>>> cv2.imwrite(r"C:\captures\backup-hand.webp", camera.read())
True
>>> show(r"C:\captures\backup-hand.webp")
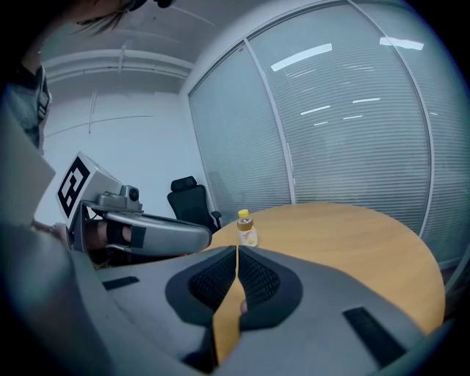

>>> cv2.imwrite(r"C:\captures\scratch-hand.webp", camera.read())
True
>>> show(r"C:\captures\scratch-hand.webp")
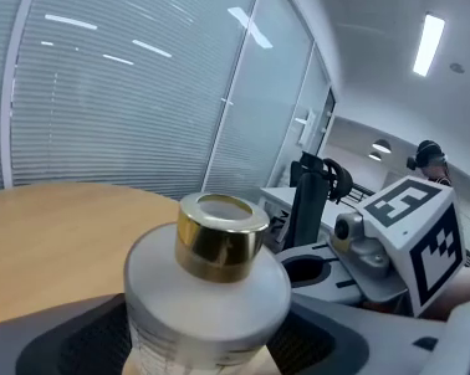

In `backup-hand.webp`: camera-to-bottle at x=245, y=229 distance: 41.4 cm
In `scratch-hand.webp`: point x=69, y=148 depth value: 55.6 cm
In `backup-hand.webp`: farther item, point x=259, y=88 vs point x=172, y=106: Point x=172, y=106
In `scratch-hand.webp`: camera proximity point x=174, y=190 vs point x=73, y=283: Point x=73, y=283
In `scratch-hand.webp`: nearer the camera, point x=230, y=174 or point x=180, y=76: Point x=180, y=76
